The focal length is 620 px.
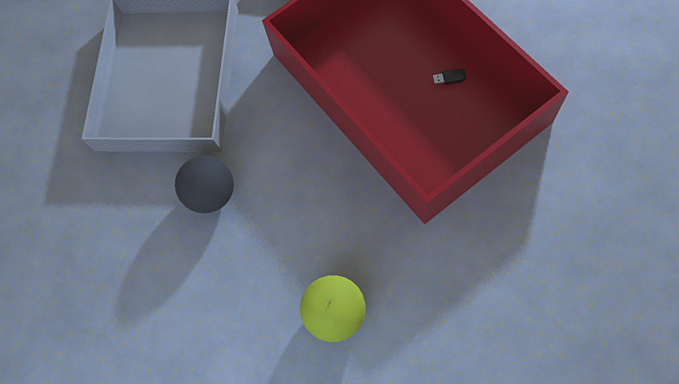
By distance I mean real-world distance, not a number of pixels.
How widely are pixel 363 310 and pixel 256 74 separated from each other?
343mm

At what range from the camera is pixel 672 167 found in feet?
2.338

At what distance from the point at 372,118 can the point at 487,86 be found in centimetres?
14.6

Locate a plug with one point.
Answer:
(450, 77)

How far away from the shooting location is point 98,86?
789 mm

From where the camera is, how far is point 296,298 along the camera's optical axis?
700mm

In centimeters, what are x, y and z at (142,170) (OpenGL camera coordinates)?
(-24.4, 2.7, -77.3)

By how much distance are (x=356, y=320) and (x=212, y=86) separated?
0.361 m

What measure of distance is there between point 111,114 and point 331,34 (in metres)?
0.302

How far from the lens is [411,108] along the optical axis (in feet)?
2.511

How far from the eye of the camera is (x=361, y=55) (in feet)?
2.617

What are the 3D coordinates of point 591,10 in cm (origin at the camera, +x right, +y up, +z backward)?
(32.0, 23.0, -79.3)

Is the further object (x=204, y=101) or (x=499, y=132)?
(x=204, y=101)

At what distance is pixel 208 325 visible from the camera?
0.699 metres

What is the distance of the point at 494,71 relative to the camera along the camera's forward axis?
30.38 inches

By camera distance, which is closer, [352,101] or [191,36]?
[352,101]

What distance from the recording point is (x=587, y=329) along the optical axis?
0.660 metres

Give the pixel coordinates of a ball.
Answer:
(204, 184)

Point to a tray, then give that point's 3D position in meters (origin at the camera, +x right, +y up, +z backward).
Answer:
(162, 77), at (-0.230, 0.150, -0.814)

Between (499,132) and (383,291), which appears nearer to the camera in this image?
(383,291)
